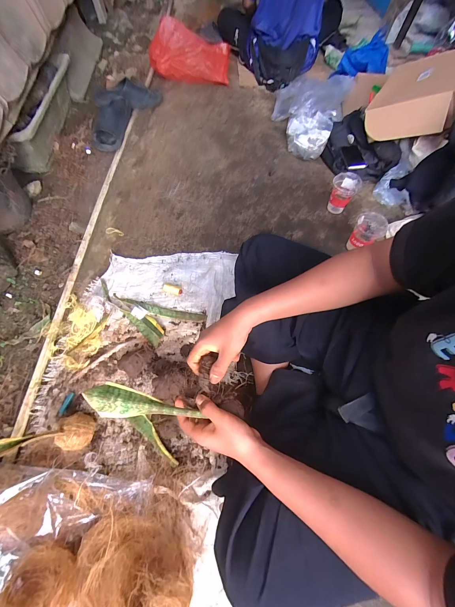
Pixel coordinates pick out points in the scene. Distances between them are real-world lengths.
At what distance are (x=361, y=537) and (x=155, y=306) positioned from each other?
0.641 metres

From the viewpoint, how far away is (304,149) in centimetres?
103.6

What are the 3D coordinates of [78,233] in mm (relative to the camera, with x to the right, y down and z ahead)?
(-499, -234, 843)

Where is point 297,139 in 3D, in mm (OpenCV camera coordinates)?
(287, -674, 1034)

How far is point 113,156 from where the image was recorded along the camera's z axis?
1.012 meters

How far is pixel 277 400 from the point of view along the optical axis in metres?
0.509

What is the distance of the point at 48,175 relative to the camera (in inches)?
37.08

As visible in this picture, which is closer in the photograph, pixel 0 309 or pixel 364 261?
pixel 364 261

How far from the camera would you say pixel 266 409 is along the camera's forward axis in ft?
1.622

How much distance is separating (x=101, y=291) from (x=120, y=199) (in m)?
0.431

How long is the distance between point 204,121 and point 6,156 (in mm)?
782

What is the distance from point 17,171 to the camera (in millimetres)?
955

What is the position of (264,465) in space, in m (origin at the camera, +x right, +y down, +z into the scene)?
(0.051, 0.224, 0.348)

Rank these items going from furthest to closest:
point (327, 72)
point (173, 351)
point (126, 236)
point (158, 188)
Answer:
point (327, 72) → point (158, 188) → point (126, 236) → point (173, 351)

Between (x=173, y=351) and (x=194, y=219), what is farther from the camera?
(x=194, y=219)

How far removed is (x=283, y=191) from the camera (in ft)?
3.268

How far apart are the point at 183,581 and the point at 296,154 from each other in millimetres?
1303

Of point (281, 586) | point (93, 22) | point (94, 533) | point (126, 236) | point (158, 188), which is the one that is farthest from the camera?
point (93, 22)

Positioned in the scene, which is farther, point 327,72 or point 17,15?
point 327,72

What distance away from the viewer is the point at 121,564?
0.454 metres

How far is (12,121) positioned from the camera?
0.672 meters

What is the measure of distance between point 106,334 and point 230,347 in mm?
462

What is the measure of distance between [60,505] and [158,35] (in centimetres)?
177.2
